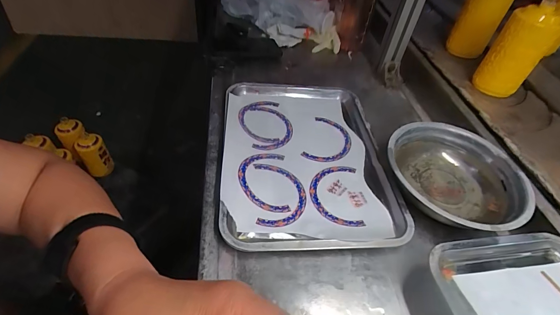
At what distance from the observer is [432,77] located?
62.2cm

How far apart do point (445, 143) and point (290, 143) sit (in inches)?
10.23

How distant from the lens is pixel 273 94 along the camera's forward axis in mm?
581

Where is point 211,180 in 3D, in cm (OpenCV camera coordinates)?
(-9.8, 3.4, 42.8)

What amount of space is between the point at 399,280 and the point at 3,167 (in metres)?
0.426

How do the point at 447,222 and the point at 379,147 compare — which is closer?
the point at 447,222

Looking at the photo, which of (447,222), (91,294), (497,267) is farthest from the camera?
(447,222)

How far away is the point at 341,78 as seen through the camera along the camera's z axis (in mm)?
692

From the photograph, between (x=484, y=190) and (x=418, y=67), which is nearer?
(x=484, y=190)

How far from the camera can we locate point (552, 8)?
1.717 ft

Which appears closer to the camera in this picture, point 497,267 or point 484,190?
point 497,267

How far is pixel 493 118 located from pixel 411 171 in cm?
24.1

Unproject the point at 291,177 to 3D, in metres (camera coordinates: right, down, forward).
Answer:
(0.018, 0.031, 0.459)

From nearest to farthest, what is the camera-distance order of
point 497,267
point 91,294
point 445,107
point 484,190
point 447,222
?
point 91,294 < point 497,267 < point 447,222 < point 484,190 < point 445,107

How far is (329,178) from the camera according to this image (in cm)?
46.5

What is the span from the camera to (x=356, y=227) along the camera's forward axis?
0.405 m

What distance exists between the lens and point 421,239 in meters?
0.415

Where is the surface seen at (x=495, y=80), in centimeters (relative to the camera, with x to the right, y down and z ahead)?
(44.2, -15.7, 61.3)

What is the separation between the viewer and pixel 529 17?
1.747 ft

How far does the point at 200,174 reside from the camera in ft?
3.638

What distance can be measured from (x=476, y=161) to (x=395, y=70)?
11.52 inches

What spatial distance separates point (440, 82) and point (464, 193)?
0.264 metres

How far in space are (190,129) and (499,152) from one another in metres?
1.900
